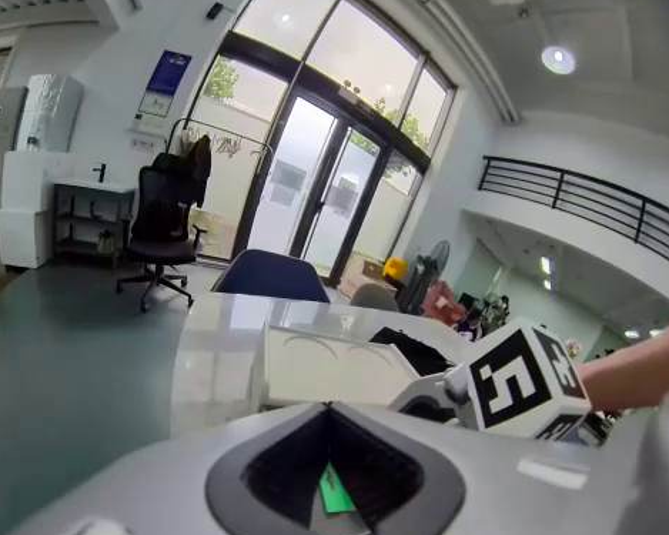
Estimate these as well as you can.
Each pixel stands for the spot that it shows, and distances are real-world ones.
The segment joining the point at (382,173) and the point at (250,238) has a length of 2.1 meters.
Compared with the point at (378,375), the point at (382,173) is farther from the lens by 2.9 meters.
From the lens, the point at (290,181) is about 2.6 meters away.
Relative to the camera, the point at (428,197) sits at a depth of 3.4 meters.
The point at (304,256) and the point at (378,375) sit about 2.8 meters from each other.
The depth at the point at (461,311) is 3.0 meters.
